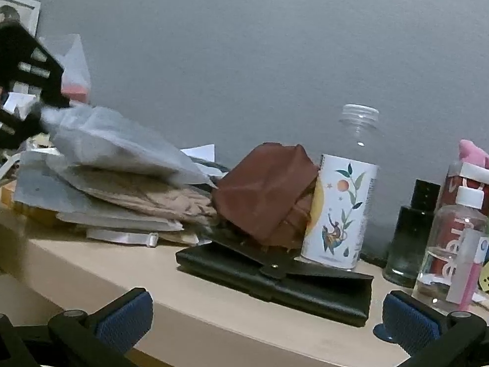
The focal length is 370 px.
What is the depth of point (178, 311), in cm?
23.8
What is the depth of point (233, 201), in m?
0.39
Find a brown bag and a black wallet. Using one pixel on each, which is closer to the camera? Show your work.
Brown bag: at (263, 197), depth ≈ 38.1 cm
Black wallet: at (329, 293), depth ≈ 28.2 cm
Comparison: 28.2 < 38.1
Answer: black wallet
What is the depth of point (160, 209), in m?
0.35
